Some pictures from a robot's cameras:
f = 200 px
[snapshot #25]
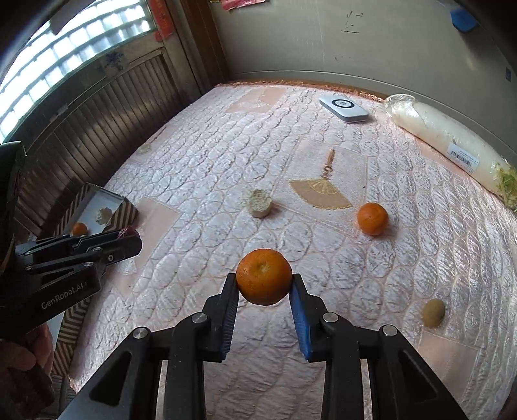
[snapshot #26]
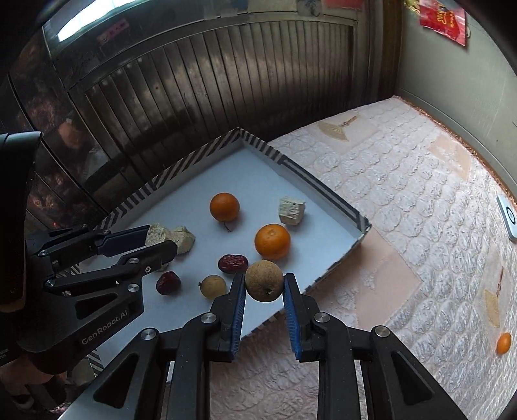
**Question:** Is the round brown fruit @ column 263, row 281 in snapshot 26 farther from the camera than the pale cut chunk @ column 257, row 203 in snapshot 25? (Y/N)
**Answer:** N.

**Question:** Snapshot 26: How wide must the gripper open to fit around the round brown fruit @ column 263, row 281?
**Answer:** 2.3 centimetres.

